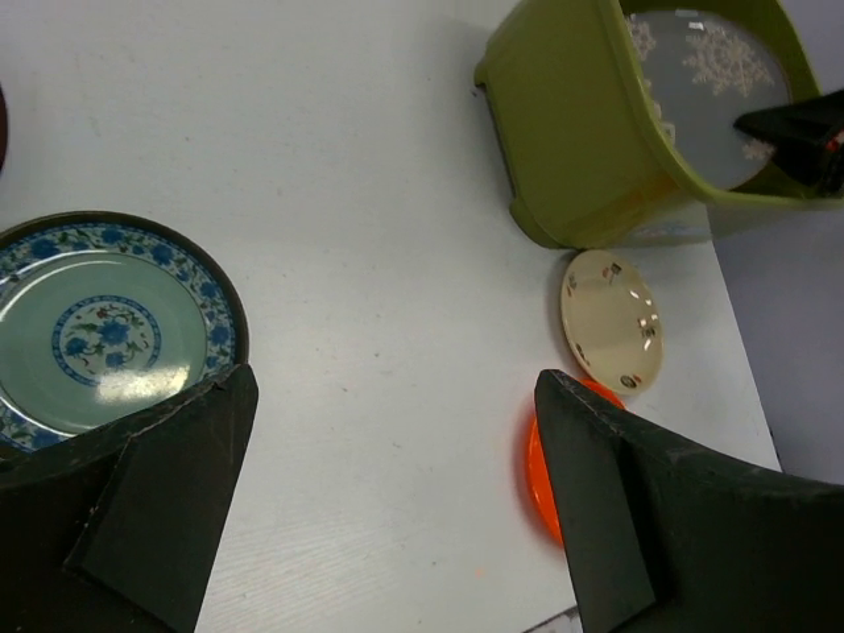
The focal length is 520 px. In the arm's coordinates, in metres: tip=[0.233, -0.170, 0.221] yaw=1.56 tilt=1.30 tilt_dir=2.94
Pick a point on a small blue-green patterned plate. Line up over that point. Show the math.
Small blue-green patterned plate: pixel (121, 315)
Spot straight below the gripper: (217, 447)
Gap right in the image ≈ -0.065 m
Gap up in the image ≈ 0.070 m
Image right, in the arm's axes = (cos(yaw), sin(yaw)) = (cos(1.56), sin(1.56)) = (0.011, 1.000)
Image up, in the arm's axes = (-sin(yaw), cos(yaw)) = (-1.000, 0.011)
Move = gap right * image right + gap up * image up = -0.065 * (0.011, 1.000) + 0.070 * (-1.000, 0.011) = (-0.071, -0.064) m
New position = tip + move = (0.233, -0.170) + (-0.071, -0.064) = (0.162, -0.234) m
Length of the move = sqrt((-0.071)^2 + (-0.064)^2) = 0.096 m
Lined up already (within 0.02 m)? 0.096 >= 0.02, so no
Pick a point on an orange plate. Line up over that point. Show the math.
Orange plate: pixel (532, 462)
Spot straight below the gripper: (217, 447)
Gap right in the image ≈ 0.247 m
Gap up in the image ≈ 0.004 m
Image right, in the arm's axes = (cos(yaw), sin(yaw)) = (cos(1.56), sin(1.56)) = (0.011, 1.000)
Image up, in the arm's axes = (-sin(yaw), cos(yaw)) = (-1.000, 0.011)
Move = gap right * image right + gap up * image up = 0.247 * (0.011, 1.000) + 0.004 * (-1.000, 0.011) = (-0.001, 0.247) m
New position = tip + move = (0.233, -0.170) + (-0.001, 0.247) = (0.232, 0.077) m
Length of the move = sqrt((-0.001)^2 + 0.247^2) = 0.247 m
Lined up already (within 0.02 m)? 0.247 >= 0.02, so no
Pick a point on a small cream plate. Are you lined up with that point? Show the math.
Small cream plate: pixel (611, 315)
Spot straight below the gripper: (217, 447)
Gap right in the image ≈ 0.372 m
Gap up in the image ≈ 0.158 m
Image right, in the arm's axes = (cos(yaw), sin(yaw)) = (cos(1.56), sin(1.56)) = (0.011, 1.000)
Image up, in the arm's axes = (-sin(yaw), cos(yaw)) = (-1.000, 0.011)
Move = gap right * image right + gap up * image up = 0.372 * (0.011, 1.000) + 0.158 * (-1.000, 0.011) = (-0.154, 0.374) m
New position = tip + move = (0.233, -0.170) + (-0.154, 0.374) = (0.079, 0.204) m
Length of the move = sqrt((-0.154)^2 + 0.374^2) = 0.404 m
Lined up (within 0.02 m)? 0.404 >= 0.02, so no
